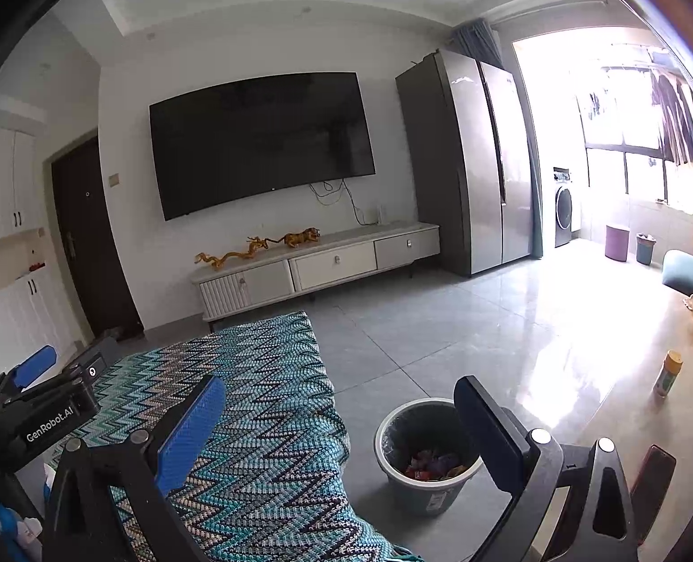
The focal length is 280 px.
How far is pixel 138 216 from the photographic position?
1472mm

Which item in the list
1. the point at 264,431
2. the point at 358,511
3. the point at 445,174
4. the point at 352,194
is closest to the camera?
the point at 264,431

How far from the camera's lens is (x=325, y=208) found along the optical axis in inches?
78.17

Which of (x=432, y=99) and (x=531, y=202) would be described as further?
(x=531, y=202)

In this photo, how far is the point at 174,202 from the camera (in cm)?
150.9

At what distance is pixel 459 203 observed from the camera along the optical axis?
70.19 inches

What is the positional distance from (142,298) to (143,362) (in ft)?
4.90

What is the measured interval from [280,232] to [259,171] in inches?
18.48

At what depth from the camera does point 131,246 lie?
150.4 centimetres

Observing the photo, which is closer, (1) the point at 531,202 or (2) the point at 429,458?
(2) the point at 429,458

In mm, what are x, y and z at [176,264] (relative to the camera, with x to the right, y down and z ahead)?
(-1185, -137, 1658)

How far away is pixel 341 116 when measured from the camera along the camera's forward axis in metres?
1.78

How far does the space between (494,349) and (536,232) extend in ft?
5.38

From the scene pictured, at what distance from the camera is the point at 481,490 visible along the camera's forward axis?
1.703ft

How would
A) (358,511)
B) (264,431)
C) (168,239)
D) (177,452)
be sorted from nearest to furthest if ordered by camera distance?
(177,452) → (264,431) → (358,511) → (168,239)

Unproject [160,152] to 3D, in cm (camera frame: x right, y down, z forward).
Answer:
(-121.5, -88.1, 137.0)

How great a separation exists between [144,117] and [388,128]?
1.88 meters

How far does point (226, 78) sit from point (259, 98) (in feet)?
1.08

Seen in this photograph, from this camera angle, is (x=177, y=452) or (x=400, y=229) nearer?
(x=177, y=452)

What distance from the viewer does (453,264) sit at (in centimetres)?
203.4

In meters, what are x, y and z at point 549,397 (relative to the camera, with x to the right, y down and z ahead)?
(0.770, 0.421, 0.756)

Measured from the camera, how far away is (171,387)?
0.43 m

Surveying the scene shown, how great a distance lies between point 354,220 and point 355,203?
0.13 meters
